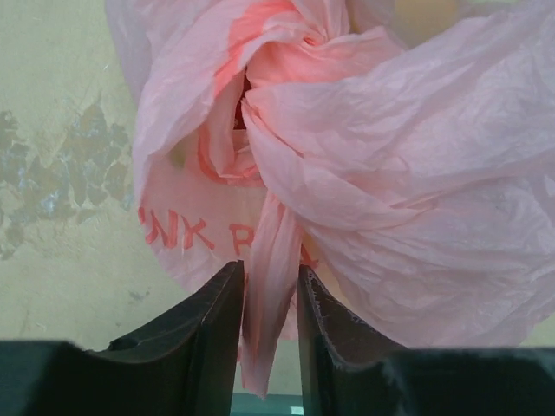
Query: Need the closer of the point at (16, 258) and the point at (414, 102) to the camera.
Result: The point at (414, 102).
Query: what depth is the point at (378, 96) at
Result: 10.3 cm.
Query: If I'm looking through this camera, how far away is the point at (546, 362)?
Result: 3.2 cm.
Query: Find the depth of the point at (434, 216).
Result: 11.2 cm.
Query: Need depth of the point at (546, 42) from the camera.
Result: 10.0 cm.
Query: Work out how far the point at (488, 172) is from the camera's viewpoint.
Result: 10.3 cm.
